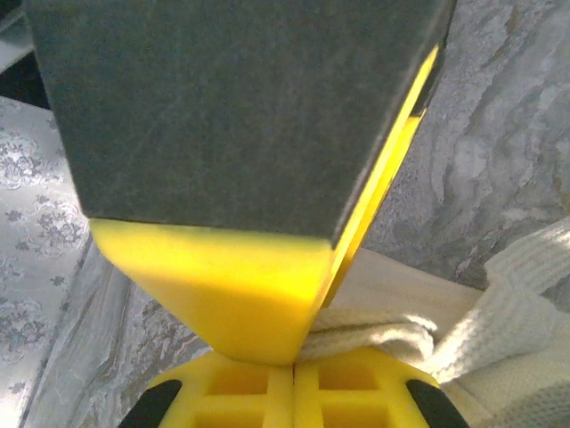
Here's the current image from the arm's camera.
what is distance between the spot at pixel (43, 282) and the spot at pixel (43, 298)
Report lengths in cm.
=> 2
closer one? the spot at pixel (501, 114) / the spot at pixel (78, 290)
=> spot at pixel (501, 114)
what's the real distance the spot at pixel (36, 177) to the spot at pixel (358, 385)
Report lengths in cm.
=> 46
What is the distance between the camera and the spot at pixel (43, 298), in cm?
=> 40
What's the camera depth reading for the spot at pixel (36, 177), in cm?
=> 40
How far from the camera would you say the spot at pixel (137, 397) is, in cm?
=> 27
